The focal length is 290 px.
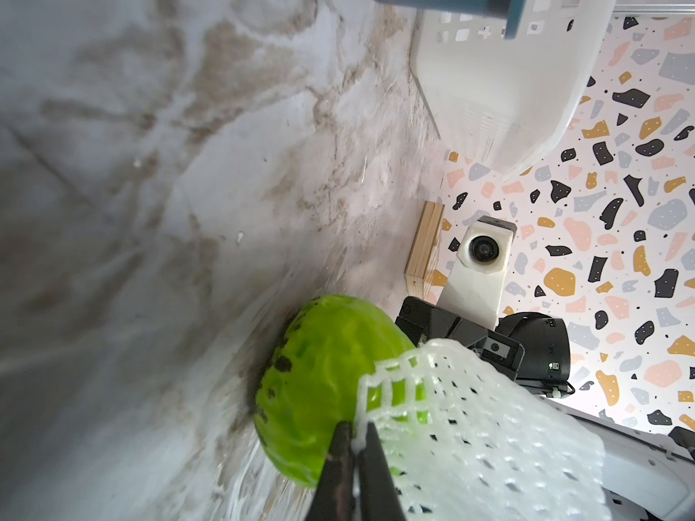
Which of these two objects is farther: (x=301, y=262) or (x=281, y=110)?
(x=301, y=262)

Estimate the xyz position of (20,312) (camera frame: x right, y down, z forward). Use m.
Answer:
(-0.055, 0.008, 0.052)

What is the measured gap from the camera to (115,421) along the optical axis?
72mm

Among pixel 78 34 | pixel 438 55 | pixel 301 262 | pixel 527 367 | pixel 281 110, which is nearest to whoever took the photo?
pixel 78 34

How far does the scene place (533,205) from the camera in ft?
2.015

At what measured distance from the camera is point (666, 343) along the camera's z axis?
55.8 centimetres

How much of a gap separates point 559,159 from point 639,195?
0.525 feet

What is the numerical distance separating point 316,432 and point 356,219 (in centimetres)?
12.4

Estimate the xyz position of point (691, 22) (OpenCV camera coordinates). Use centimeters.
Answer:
(60.6, -39.3, 50.5)

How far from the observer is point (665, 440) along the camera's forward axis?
26.9 cm

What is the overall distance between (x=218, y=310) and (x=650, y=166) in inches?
31.22

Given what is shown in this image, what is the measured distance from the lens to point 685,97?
1.699 ft

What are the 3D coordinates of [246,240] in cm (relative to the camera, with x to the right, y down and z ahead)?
(-3.4, -0.6, 10.0)

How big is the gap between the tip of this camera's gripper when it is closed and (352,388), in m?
0.014

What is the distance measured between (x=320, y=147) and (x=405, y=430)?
0.357ft

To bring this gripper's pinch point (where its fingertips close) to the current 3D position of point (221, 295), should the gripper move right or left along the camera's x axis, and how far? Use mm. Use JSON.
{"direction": "left", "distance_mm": 44}

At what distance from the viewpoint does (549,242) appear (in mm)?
610

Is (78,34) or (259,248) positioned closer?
(78,34)

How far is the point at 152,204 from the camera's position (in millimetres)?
68

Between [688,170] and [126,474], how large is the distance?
2.812 ft

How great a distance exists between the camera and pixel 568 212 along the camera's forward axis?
59.4 centimetres

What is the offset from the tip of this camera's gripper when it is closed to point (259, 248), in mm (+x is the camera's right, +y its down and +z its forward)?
(-36, -58, 14)

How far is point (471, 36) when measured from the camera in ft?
0.606

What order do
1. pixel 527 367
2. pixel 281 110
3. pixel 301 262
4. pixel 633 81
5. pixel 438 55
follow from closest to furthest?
pixel 281 110
pixel 301 262
pixel 438 55
pixel 527 367
pixel 633 81

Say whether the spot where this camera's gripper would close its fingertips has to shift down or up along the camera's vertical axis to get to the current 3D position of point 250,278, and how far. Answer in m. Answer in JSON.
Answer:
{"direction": "up", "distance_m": 0.048}

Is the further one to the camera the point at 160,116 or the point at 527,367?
the point at 527,367

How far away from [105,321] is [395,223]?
26.0cm
